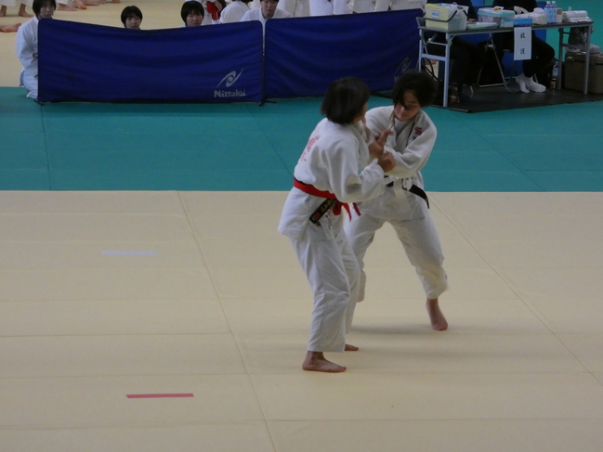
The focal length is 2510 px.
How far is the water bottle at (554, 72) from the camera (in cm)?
2422.6
